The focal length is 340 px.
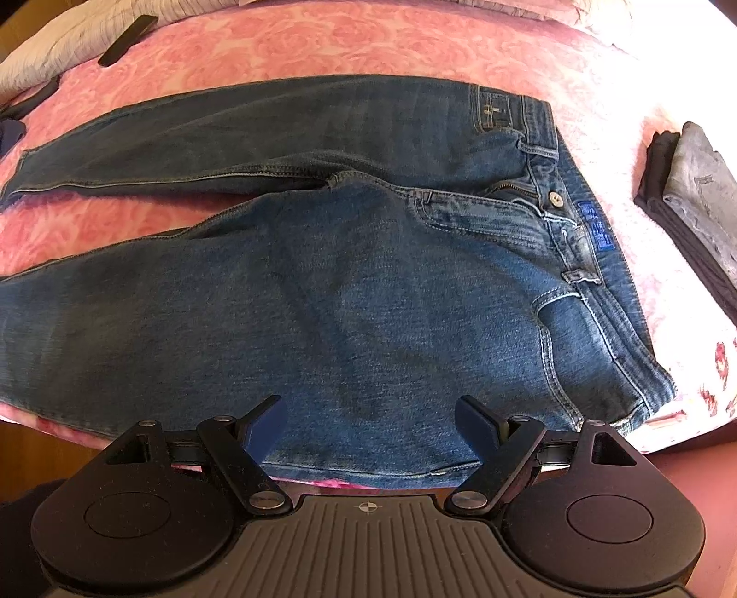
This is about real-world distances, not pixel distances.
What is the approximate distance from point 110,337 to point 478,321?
298 mm

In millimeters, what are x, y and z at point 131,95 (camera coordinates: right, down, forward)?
(-397, -386, 405)

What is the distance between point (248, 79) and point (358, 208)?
0.346 metres

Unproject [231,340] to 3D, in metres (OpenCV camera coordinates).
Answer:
(-0.095, 0.015, 0.243)

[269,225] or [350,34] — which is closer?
[269,225]

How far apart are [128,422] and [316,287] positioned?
0.611 ft

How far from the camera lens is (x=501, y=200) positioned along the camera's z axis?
270 millimetres

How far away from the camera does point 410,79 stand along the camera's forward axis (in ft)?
1.173

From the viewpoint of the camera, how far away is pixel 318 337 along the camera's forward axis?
0.235m

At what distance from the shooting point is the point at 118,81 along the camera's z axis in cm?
42.2

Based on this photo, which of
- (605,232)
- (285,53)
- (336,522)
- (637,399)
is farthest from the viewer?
(285,53)

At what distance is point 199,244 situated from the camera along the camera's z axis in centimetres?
26.1

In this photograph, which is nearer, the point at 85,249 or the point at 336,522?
the point at 336,522

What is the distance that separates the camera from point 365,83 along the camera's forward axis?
1.160 feet

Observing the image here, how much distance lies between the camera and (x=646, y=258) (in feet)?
0.952

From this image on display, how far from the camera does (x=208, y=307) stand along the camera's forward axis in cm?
25.0

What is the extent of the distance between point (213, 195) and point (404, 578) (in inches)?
13.10

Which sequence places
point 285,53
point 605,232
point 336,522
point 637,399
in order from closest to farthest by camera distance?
1. point 336,522
2. point 637,399
3. point 605,232
4. point 285,53

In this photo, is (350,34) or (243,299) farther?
(350,34)

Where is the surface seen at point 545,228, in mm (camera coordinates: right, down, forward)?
(169, -83, 280)

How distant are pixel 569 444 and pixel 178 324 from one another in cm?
26.3

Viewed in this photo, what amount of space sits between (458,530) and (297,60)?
579 millimetres

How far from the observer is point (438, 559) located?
0.043 metres
